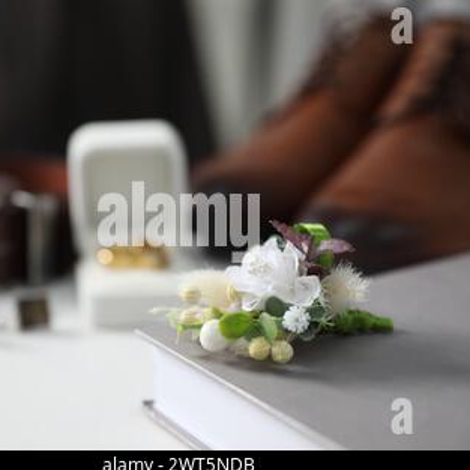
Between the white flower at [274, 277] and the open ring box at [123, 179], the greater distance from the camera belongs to the open ring box.
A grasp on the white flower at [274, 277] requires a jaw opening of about 3.1 cm.
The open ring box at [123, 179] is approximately 5.2 cm in width.
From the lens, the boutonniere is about 53.9 cm away.
